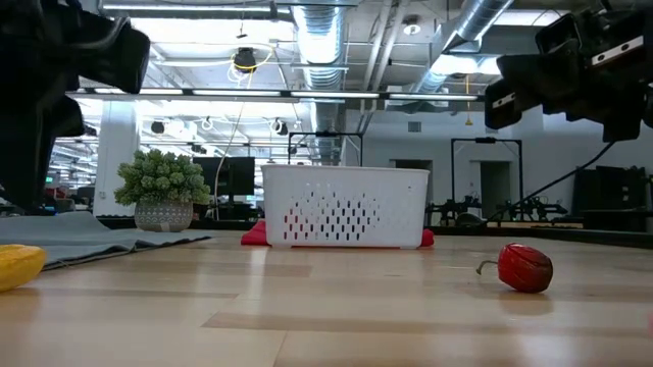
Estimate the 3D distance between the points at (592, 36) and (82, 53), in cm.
49.1
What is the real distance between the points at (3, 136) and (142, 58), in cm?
10.1
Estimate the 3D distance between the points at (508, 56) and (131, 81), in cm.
35.8
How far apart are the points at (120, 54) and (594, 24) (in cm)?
46.5
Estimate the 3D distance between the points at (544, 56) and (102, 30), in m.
0.404
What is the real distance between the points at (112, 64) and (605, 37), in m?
0.486
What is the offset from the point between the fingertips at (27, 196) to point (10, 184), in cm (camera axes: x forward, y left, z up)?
-1.4, -0.3, 0.8
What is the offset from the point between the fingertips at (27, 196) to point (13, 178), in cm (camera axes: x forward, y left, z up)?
-1.4, -0.4, 1.1
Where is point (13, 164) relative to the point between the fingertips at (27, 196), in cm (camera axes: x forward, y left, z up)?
-1.4, -0.5, 2.0
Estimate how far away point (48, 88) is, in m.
0.206
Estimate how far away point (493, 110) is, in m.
0.456
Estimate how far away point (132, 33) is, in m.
0.248
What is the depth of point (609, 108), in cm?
37.2
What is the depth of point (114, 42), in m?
0.241
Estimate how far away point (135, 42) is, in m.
0.248
